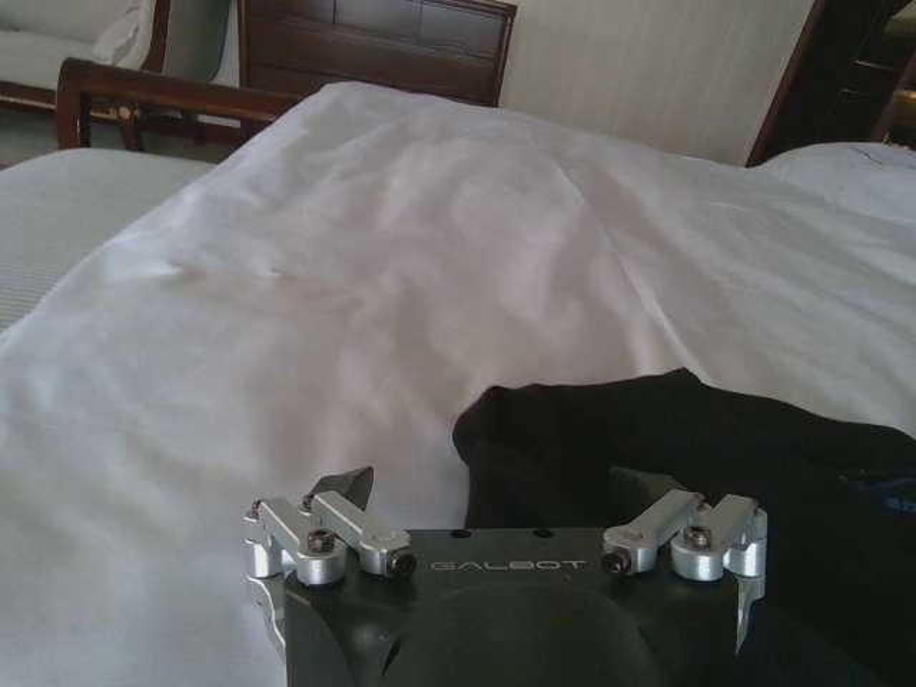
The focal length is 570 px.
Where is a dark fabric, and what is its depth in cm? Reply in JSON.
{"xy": [835, 483], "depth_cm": 25.6}
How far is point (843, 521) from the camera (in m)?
0.236
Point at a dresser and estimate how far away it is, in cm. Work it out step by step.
Position in the image: (424, 46)
Edge pixels: (239, 52), (507, 52)
Size in pixels = 507 − 239 = 268 px
True size ≈ 115.9 cm
Depth = focal length × true size / size in pixels = 570 × 115.9 / 268 = 246.5 cm
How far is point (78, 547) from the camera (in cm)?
17.7
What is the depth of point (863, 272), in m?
0.610
